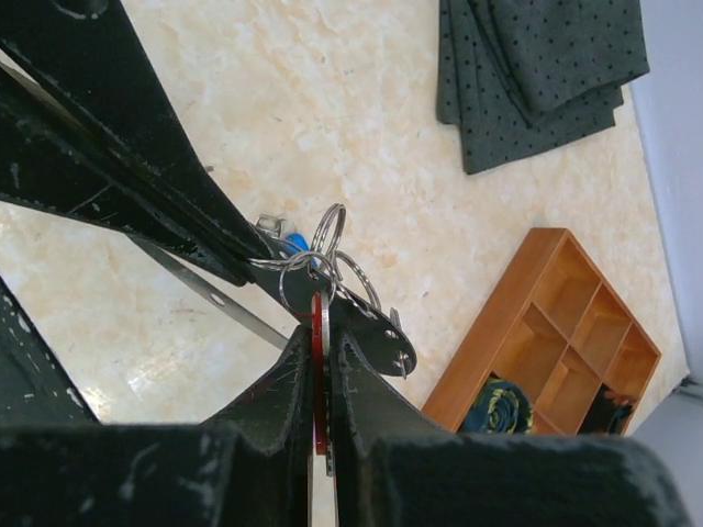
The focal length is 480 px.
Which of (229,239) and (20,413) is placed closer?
(229,239)

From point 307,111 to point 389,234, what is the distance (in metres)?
0.136

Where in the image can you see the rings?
(324,247)

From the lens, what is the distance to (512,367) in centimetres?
54.7

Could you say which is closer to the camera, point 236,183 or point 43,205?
point 43,205

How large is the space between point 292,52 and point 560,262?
0.378m

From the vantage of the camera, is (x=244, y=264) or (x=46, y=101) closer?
(x=46, y=101)

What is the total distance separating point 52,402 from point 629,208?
68.6cm

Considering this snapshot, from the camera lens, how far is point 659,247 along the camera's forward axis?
0.686 metres

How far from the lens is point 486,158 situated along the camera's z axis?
48.7 centimetres

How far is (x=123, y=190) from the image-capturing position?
8.4cm

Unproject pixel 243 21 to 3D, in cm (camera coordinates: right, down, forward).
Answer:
(-8.6, -19.1, 37.1)

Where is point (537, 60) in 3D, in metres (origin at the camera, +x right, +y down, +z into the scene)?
(0.186, -0.202, 0.478)

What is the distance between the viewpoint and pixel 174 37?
34.7 centimetres

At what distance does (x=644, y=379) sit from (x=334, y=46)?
1.811ft

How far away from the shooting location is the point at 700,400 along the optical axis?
0.769 meters

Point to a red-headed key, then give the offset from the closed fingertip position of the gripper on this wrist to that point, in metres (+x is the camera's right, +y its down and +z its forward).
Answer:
(320, 323), offset (0.000, -0.006, -0.026)

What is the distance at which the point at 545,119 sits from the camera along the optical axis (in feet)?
1.688

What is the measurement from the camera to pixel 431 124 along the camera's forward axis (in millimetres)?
468
